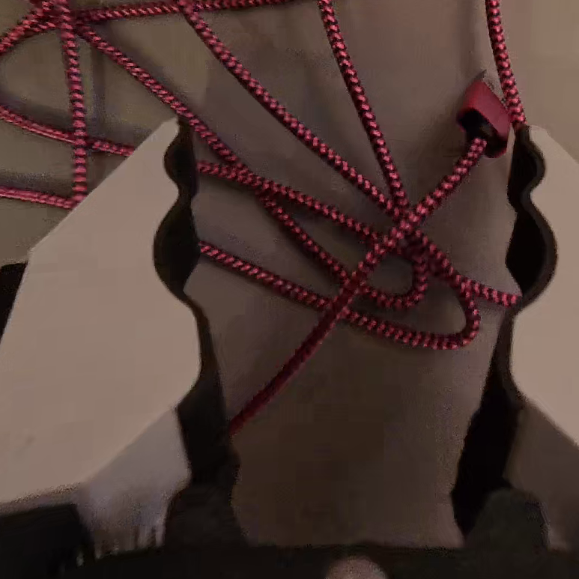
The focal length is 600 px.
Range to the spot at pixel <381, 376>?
About 16.4cm.

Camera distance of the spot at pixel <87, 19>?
About 17.3cm.

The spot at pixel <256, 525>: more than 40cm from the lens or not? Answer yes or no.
No.

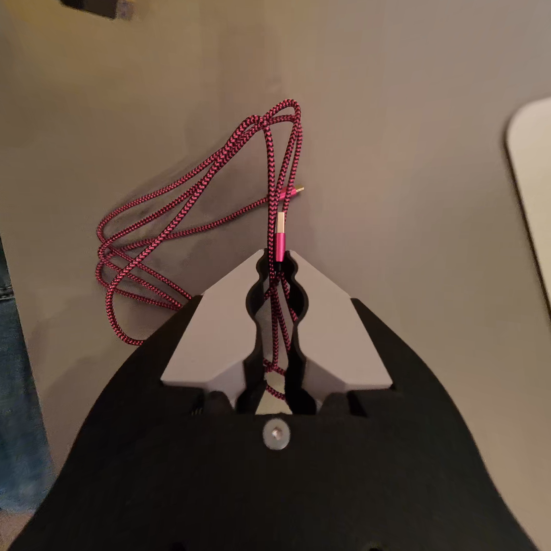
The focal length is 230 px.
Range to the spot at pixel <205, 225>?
About 18.0cm.

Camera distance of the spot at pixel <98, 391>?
About 18.1cm.

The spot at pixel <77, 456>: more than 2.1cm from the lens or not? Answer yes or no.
Yes.

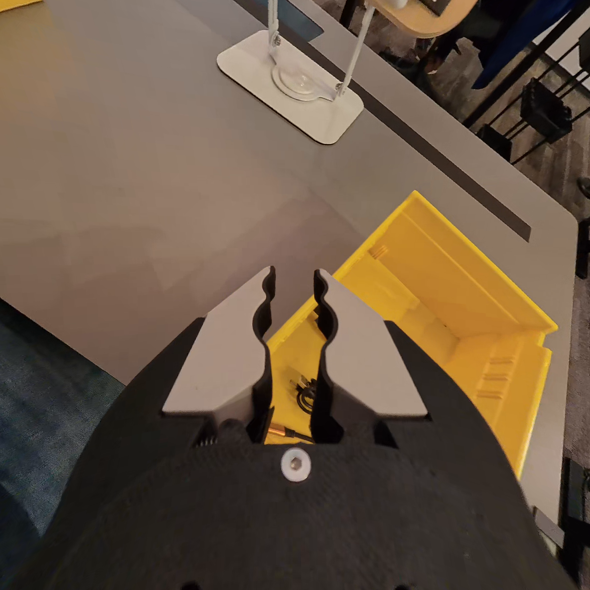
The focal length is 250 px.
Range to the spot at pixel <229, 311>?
About 9.8cm.

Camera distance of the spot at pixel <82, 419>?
About 24.9cm.

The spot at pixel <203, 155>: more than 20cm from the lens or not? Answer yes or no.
Yes.

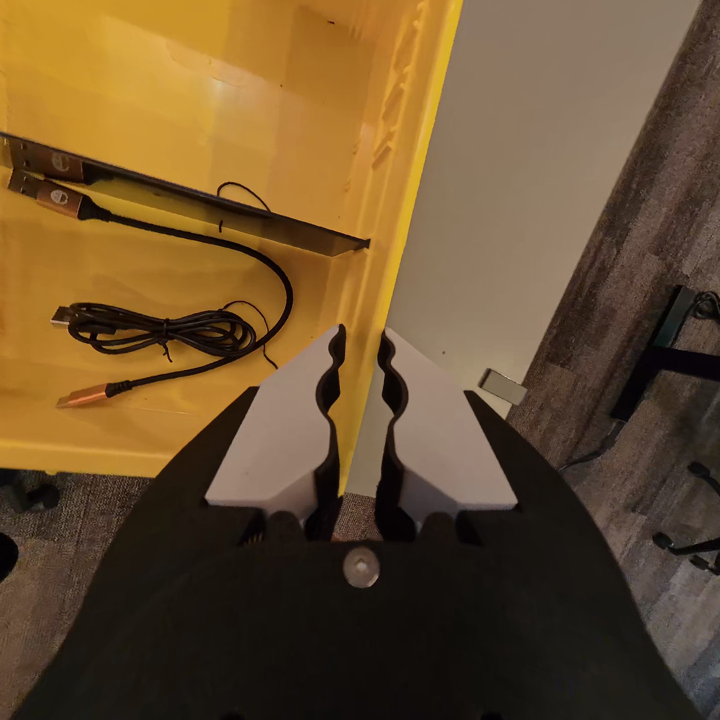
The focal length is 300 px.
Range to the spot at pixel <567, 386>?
About 115.8cm.

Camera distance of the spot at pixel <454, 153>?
About 21.6cm.

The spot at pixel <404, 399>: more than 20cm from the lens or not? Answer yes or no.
No.

